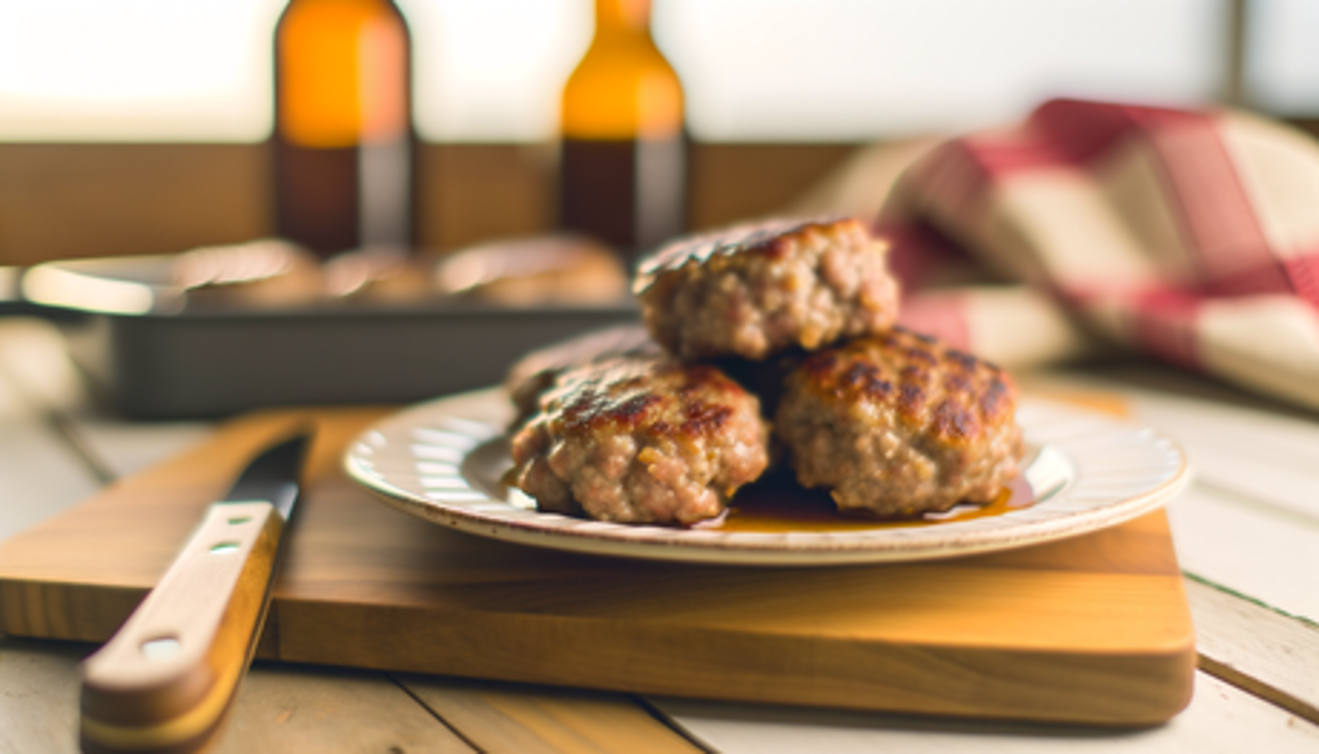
The range from the camera to the black baking tray @ 282,345 is 744 mm.
Measured along its longest side, the white ceramic plate @ 477,500 is about 246 mm.
The physical length of the browned meat patty @ 767,288 comes to roughly 77 mm.
In reality, between the sausage patty @ 640,442 and the stack of sausage patties @ 758,391, the bigger object is the stack of sausage patties.
In the real scene, the stack of sausage patties @ 758,391 and the white ceramic plate @ 477,500 are separated by 107 mm, point to point.
The white ceramic plate @ 477,500 appears at a camera distance of 478 mm.
